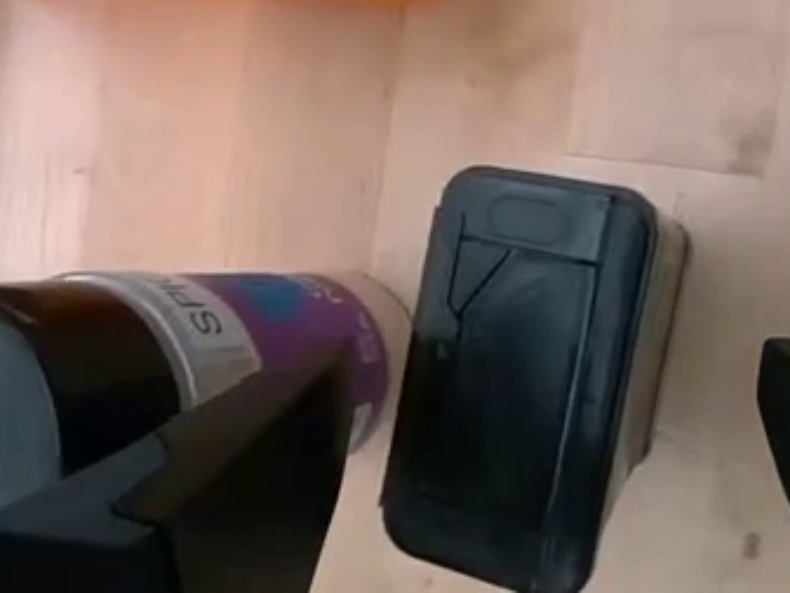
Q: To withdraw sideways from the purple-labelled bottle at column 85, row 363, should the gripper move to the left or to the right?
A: Right.
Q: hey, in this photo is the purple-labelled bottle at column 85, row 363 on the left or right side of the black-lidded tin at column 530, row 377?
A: Left.
